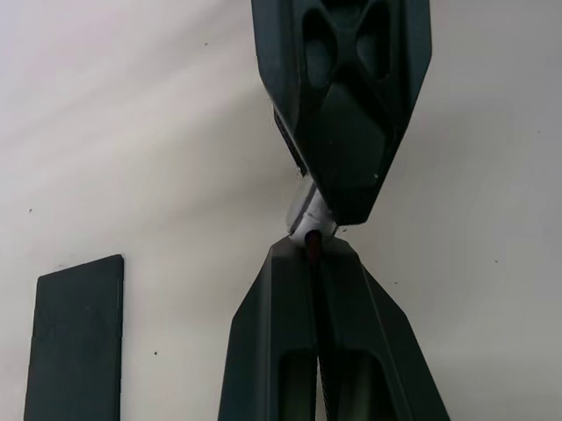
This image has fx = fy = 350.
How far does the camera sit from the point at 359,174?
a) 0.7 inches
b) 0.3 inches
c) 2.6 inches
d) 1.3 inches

c)

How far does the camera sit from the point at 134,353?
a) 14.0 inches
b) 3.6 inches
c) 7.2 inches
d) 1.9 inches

c)

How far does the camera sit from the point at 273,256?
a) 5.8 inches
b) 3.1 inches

b)

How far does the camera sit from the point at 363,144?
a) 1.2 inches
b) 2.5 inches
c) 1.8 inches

b)

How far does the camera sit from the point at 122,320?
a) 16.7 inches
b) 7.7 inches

b)

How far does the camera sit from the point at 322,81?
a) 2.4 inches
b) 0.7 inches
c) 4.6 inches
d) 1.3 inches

a)

